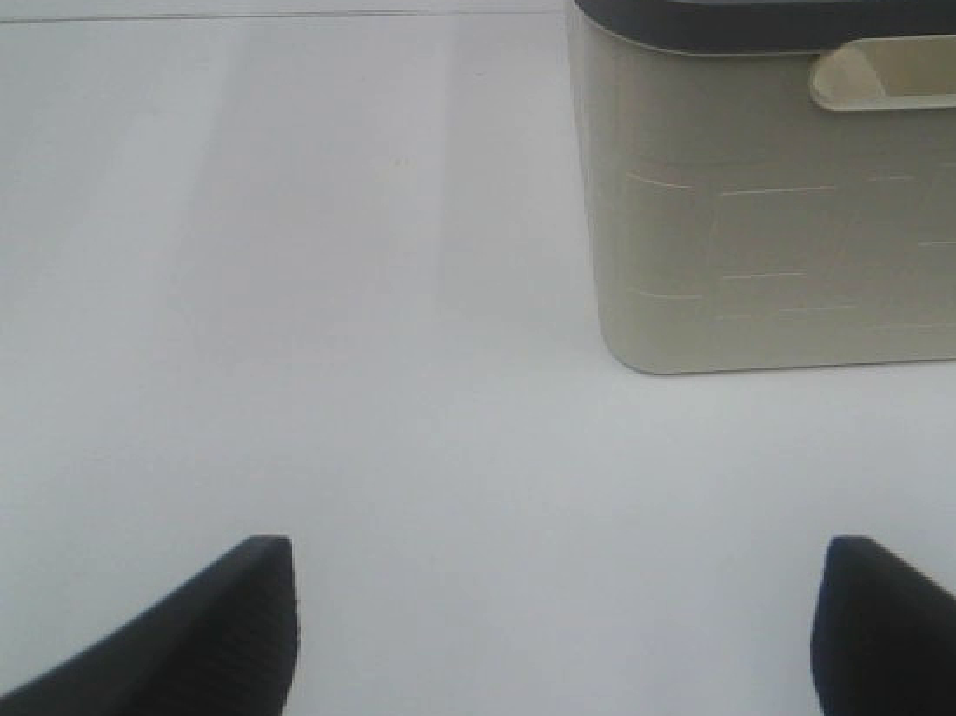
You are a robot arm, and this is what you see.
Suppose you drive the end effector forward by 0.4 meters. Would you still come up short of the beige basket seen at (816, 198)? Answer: no
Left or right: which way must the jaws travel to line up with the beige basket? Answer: right
